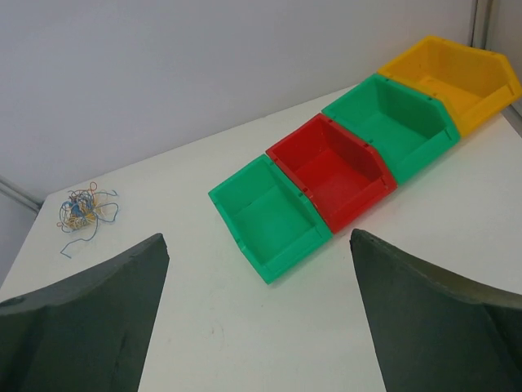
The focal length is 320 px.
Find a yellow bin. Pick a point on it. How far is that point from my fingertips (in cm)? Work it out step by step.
Where the fingertips would meet: pixel (259, 238), depth ≈ 14.9 cm
Yellow bin: pixel (474, 81), depth ≈ 52.0 cm
Ahead = object depth - fingertip depth = 52.0 - 14.9 = 37.1 cm
Right of the fingertips ≈ 35.2 cm
Down from the fingertips ≈ -21.4 cm
Distance = √(ahead² + right² + down²) = √(37.1² + 35.2² + (-21.4)²) = 55.4 cm
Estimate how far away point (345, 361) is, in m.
0.385
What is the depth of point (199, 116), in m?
0.731
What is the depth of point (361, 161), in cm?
50.2
